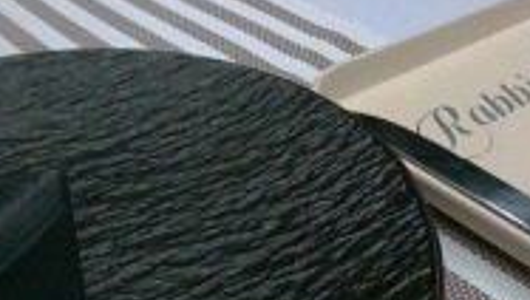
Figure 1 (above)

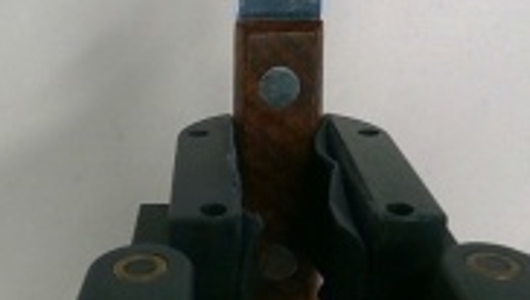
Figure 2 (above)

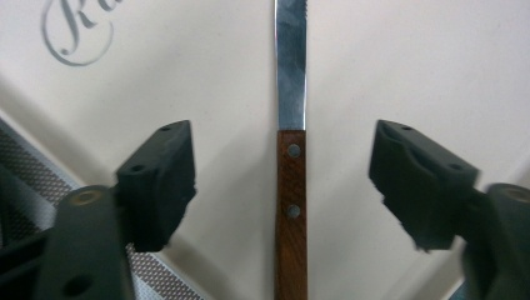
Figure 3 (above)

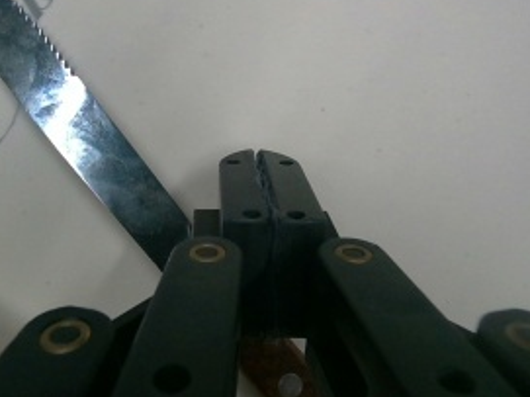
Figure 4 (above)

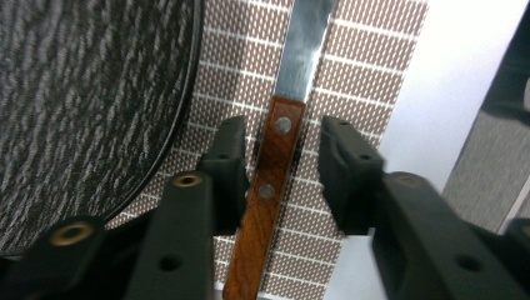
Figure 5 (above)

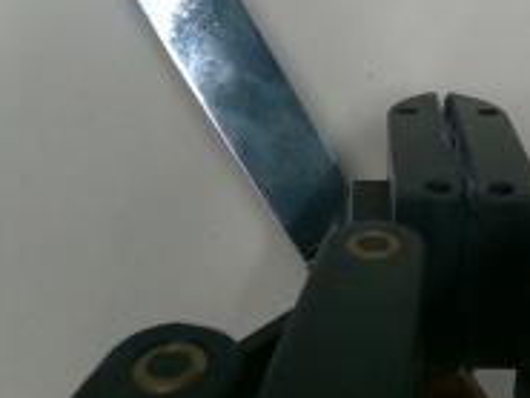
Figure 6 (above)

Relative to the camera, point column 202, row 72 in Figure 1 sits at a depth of 23.7 centimeters.
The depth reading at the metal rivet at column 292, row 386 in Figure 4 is 9.3 centimeters.
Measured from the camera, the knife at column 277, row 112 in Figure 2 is 10.0 centimeters away.
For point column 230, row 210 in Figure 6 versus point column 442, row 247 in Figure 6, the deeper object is point column 230, row 210 in Figure 6.
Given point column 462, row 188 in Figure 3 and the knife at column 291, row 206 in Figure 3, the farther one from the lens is the knife at column 291, row 206 in Figure 3.
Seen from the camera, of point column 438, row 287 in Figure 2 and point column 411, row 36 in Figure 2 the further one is point column 411, row 36 in Figure 2.
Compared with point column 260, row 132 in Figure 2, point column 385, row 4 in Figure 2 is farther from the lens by 4.4 centimeters.
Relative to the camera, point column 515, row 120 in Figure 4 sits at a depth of 12.7 centimeters.
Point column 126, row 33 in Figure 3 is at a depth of 12.2 centimeters.
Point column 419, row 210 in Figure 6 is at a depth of 7.7 centimeters.
